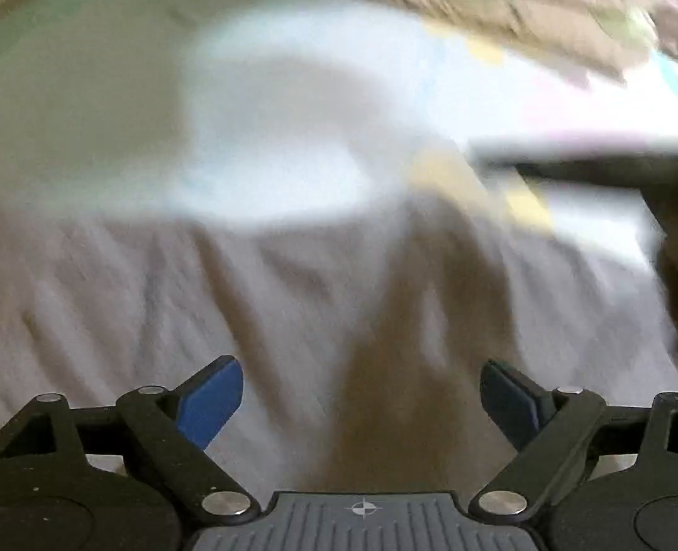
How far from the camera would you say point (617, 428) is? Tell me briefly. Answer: Point (617, 428) is at a depth of 8.2 centimetres.
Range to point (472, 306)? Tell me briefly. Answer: Along the camera's viewing axis, point (472, 306) is 26.8 centimetres out.
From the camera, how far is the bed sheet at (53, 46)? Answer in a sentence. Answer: The bed sheet at (53, 46) has a depth from the camera of 42.7 centimetres.
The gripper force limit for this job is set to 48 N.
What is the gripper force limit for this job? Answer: 48 N
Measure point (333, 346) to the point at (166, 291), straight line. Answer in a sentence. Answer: The 3D distance between point (333, 346) and the point at (166, 291) comes to 9.2 centimetres.
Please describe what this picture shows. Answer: The picture shows an open gripper with dark blue pads in front of a wrinkled greyish-brown cloth, with a pale patterned fabric behind it and a blurry dark object on the right.
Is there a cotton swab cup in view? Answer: No, there is not.
